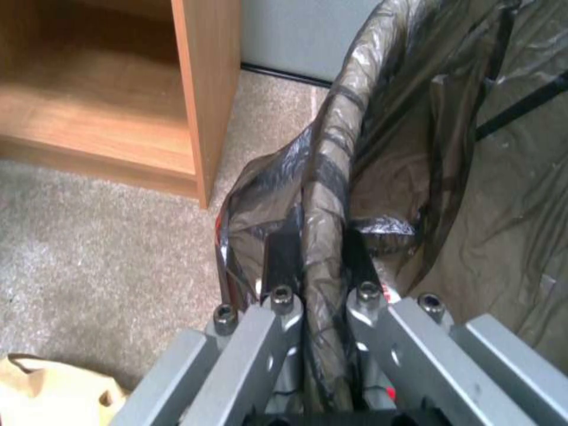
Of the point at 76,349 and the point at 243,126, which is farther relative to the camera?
the point at 243,126

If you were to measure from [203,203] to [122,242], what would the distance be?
139 millimetres

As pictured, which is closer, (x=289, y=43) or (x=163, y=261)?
(x=163, y=261)

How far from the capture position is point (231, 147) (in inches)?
23.23

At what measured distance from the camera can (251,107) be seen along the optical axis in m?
0.644

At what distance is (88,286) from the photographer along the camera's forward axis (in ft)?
1.453

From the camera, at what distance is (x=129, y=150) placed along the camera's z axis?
47.3cm

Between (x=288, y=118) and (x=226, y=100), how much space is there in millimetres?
142

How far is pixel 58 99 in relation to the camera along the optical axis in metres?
0.496

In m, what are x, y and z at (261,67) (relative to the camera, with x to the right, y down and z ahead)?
(-0.054, -0.262, 0.693)

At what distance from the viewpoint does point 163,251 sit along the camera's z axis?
1.585 feet

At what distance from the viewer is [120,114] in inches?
19.77

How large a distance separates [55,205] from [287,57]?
505 mm

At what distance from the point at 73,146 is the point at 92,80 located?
4.68 inches

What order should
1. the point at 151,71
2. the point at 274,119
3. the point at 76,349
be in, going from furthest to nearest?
1. the point at 274,119
2. the point at 151,71
3. the point at 76,349

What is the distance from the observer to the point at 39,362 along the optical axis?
0.339m

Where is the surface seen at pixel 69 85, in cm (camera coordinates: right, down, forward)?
(-38.0, -17.2, 51.3)
